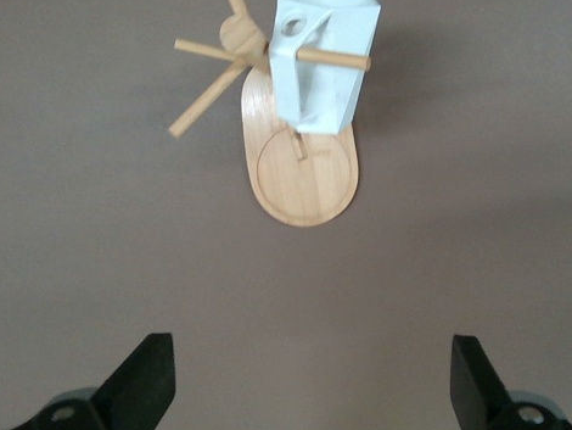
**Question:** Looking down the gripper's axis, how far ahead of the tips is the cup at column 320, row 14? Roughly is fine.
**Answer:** About 19 cm.

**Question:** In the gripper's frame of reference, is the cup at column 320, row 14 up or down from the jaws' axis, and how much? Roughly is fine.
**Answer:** Up by 17 cm.

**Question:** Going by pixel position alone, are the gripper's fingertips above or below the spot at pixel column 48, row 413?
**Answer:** Above.

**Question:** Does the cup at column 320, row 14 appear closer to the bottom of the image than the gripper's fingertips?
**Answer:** No.

